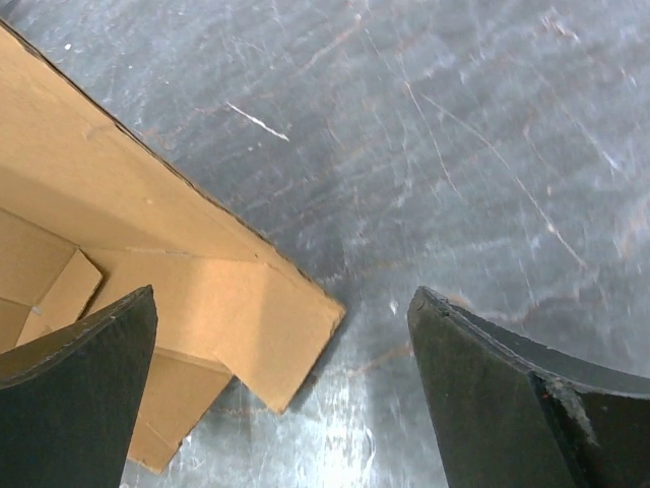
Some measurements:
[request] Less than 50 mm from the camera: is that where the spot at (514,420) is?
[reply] Nope.
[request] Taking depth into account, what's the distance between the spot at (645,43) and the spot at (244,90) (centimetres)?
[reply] ~21.6 cm.
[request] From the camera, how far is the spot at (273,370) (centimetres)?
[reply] ~21.4 cm.
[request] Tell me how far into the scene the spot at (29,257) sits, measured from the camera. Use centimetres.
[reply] ~26.6 cm.
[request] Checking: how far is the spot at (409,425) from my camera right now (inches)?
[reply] ~7.4 in.
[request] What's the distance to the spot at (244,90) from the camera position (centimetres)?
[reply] ~29.7 cm.
